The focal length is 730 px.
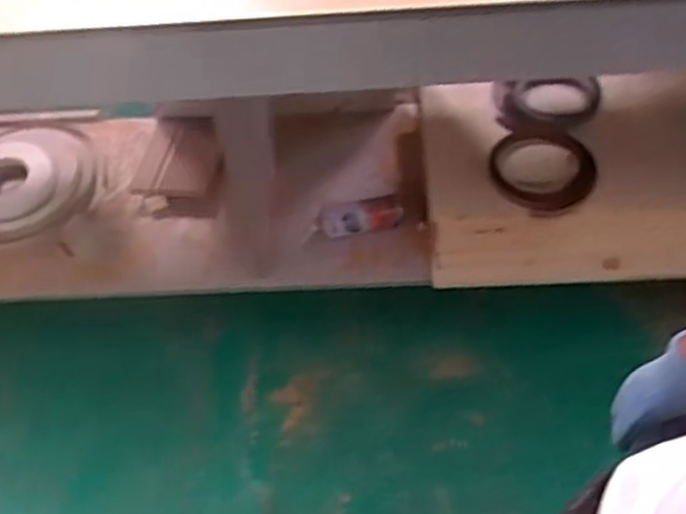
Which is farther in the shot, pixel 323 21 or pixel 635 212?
pixel 635 212

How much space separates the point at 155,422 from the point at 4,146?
716mm

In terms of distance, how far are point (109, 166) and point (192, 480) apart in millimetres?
724

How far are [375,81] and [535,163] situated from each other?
0.56 meters

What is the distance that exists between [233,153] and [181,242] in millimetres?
269

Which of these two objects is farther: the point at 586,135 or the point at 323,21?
the point at 586,135

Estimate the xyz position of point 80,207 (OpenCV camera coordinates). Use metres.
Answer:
(-0.573, -0.107, 1.593)

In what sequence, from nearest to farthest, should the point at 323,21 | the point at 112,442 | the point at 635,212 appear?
1. the point at 323,21
2. the point at 635,212
3. the point at 112,442

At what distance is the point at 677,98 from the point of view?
146.3cm

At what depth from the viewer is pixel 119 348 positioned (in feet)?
5.58

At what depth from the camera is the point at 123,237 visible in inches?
60.73

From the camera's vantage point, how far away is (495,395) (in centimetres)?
152.1

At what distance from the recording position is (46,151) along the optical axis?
1.66 meters

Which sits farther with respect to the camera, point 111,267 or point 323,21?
point 111,267

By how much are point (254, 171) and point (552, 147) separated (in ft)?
2.16

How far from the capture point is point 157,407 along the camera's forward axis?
5.439ft

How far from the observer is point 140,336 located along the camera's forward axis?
170.9 centimetres

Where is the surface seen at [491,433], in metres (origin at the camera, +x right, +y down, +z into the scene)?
(0.308, 0.366, 1.515)

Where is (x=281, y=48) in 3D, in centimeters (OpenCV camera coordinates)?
(-7.7, -26.3, 91.6)

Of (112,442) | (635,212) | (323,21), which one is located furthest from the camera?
(112,442)

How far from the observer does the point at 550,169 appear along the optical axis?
1.43 meters

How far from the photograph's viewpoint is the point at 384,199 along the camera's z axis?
1.52 meters

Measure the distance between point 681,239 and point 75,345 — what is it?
132.5cm
